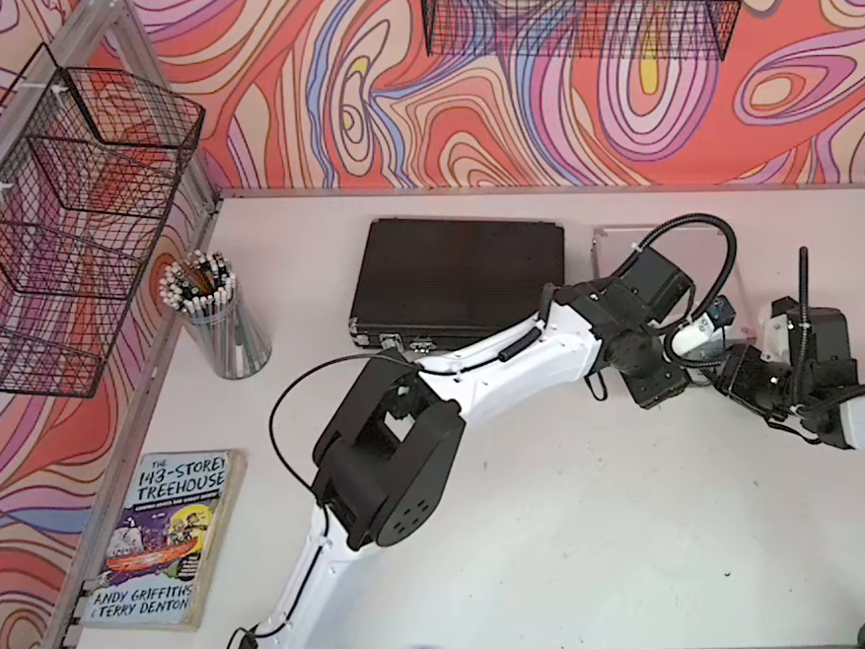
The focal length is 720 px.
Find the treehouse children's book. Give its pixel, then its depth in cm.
(174, 530), 83.9 cm
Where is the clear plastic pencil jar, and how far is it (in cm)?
(199, 283), 91.1 cm
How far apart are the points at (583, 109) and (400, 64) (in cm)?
29.1
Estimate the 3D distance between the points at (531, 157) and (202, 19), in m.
0.530
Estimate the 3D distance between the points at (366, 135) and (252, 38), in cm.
22.2
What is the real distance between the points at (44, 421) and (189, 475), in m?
0.175
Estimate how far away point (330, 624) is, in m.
0.614
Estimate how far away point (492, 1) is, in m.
1.007
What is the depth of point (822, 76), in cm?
110.4
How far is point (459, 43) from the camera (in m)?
1.051
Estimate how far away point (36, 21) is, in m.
0.834
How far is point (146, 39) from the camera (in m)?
1.016
